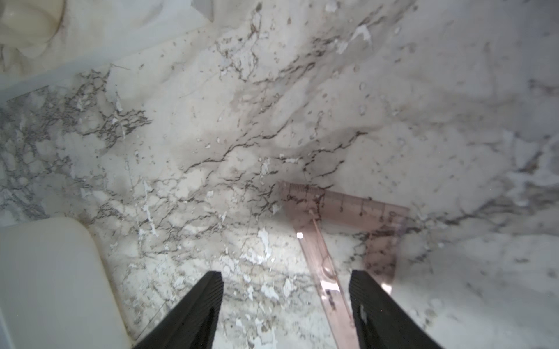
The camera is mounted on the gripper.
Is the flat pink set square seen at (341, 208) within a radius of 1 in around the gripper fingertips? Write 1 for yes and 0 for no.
0
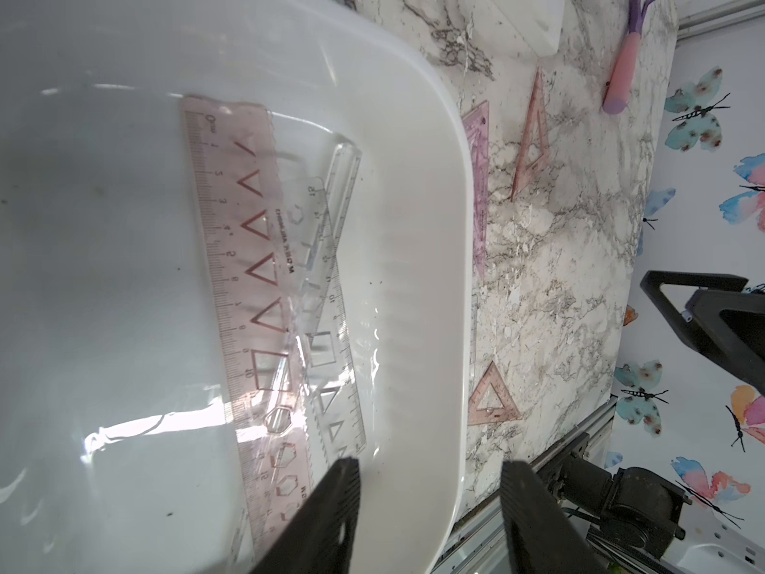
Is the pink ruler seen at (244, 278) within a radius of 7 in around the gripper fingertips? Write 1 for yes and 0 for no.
1
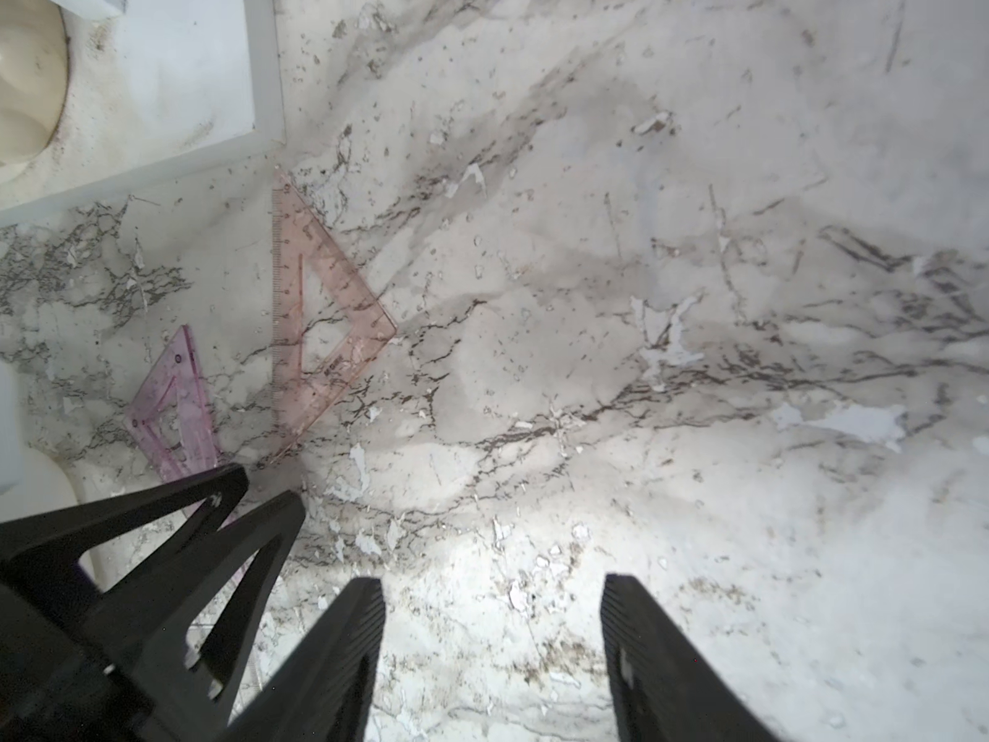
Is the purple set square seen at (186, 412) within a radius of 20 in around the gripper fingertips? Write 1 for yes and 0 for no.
1
